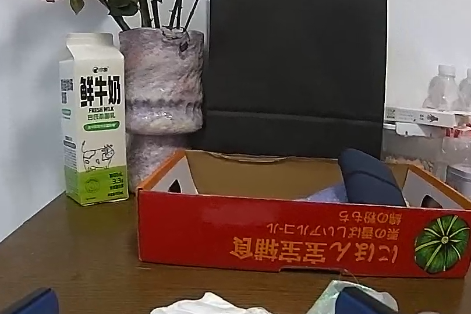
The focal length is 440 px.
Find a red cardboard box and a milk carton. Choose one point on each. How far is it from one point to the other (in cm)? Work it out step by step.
Red cardboard box: at (207, 209), depth ≈ 38.0 cm
Milk carton: at (94, 64), depth ≈ 54.6 cm
Gap in the image plane ≈ 22.9 cm
Depth gap = 54.6 − 38.0 = 16.6 cm
Distance = √(gap in the image plane² + depth gap²) = √(22.9² + 16.6²) = 28.3 cm
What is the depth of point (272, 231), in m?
0.38
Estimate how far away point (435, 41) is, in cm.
65.5
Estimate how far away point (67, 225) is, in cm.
50.3
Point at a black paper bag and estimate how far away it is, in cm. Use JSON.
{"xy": [294, 73], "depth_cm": 58.0}
